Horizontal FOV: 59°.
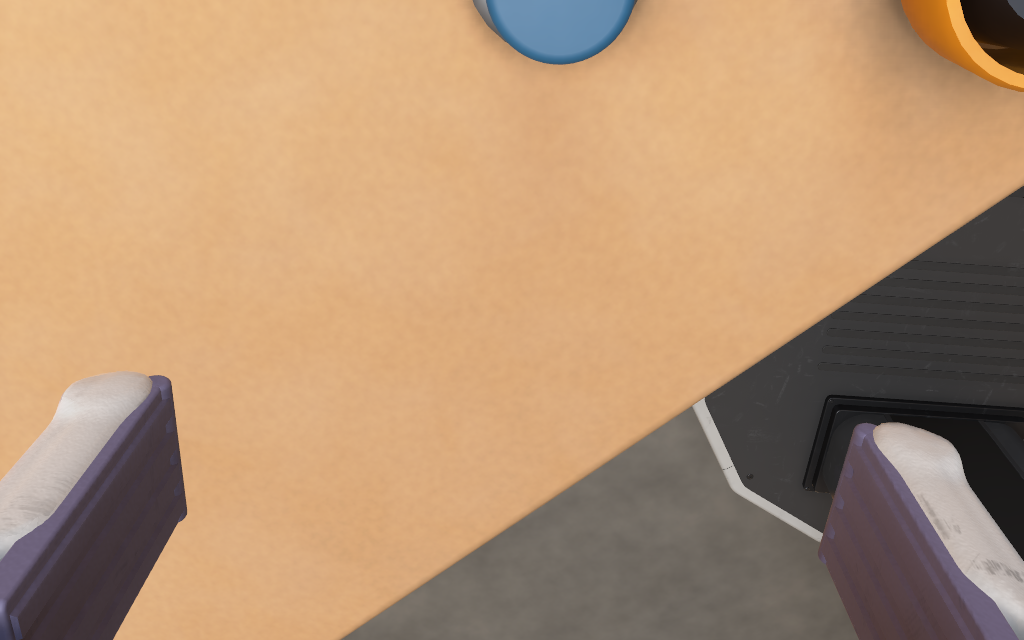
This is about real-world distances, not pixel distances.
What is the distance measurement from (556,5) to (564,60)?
0.057 ft

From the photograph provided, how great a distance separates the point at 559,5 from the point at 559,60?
0.67 inches

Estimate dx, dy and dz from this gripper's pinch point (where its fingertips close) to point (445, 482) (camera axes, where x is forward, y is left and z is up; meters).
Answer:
(0.325, 0.033, -0.061)

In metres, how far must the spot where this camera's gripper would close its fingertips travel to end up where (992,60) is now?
0.251

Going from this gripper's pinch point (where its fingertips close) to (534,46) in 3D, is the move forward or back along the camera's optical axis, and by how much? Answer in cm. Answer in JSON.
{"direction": "forward", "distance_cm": 15.6}

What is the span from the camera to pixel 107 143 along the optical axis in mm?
380

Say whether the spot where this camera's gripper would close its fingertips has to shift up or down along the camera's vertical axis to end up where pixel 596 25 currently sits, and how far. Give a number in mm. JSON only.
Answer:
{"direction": "up", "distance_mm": 115}

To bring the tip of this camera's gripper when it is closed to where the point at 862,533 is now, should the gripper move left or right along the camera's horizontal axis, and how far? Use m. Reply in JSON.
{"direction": "right", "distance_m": 0.048}

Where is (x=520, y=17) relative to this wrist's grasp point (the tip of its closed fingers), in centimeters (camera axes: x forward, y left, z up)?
(15.2, -0.3, 11.7)

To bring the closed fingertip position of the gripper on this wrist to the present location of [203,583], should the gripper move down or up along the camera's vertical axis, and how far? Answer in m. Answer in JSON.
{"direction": "down", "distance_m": 0.122}

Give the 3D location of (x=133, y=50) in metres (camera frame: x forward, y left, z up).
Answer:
(0.361, 0.150, 0.107)

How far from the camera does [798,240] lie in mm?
395

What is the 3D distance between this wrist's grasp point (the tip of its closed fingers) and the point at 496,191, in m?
0.263

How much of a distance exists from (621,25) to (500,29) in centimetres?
3.8

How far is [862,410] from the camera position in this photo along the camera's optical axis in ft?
3.409

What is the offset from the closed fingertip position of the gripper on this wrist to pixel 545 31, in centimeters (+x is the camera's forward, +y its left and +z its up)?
(15.4, -1.1, 11.3)

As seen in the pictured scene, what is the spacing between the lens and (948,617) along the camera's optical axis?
0.330 ft

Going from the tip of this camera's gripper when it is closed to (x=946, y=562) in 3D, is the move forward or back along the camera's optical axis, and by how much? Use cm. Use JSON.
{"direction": "back", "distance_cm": 3.1}

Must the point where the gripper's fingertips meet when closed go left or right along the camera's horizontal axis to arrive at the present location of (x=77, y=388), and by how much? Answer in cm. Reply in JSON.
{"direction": "left", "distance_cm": 5.8}

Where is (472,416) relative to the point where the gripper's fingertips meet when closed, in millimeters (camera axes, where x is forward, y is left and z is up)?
(306, 19, -25)
